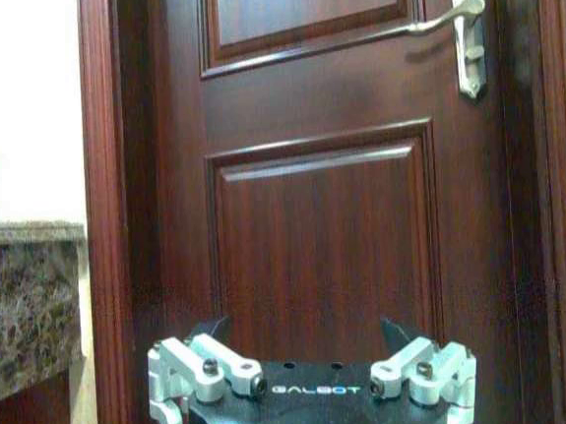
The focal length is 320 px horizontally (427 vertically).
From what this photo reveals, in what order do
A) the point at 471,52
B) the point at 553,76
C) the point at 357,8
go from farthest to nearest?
the point at 357,8, the point at 471,52, the point at 553,76

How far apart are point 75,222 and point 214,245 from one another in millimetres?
250

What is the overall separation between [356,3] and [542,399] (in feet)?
1.89

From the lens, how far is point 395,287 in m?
0.57

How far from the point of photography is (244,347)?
0.64 meters

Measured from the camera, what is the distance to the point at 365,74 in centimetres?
59.2

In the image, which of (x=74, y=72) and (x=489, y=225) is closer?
(x=489, y=225)

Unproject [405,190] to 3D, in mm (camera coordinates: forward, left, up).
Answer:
(570, -222, 29)

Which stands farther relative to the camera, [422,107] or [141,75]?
[141,75]

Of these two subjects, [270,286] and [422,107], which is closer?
[422,107]

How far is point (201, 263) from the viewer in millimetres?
668

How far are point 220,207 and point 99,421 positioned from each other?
1.216 feet

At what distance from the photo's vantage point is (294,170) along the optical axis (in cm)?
62.3

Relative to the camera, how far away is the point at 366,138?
58.9cm

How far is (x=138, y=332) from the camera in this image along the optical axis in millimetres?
610

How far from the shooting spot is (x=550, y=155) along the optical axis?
16.57 inches

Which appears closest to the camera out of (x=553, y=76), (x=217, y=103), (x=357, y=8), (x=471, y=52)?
(x=553, y=76)

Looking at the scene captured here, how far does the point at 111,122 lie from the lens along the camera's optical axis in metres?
0.60

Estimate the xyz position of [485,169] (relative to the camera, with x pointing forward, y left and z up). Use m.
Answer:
(0.535, -0.349, 0.055)

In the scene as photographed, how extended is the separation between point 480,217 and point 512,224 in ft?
0.15

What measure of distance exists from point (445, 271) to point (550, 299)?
0.15 meters

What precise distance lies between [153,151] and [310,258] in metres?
0.38

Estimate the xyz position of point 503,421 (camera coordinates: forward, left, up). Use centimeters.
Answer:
(51.5, -37.0, -26.4)
